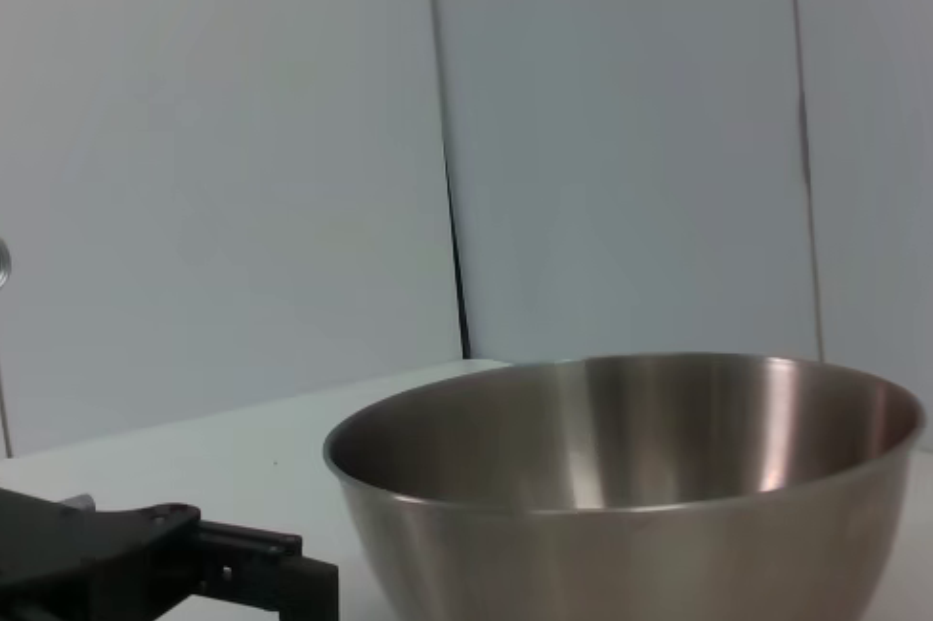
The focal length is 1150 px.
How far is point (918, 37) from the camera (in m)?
0.624
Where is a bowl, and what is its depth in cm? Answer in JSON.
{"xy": [622, 553], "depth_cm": 35.8}
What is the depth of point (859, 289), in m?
0.681
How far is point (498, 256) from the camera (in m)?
1.010
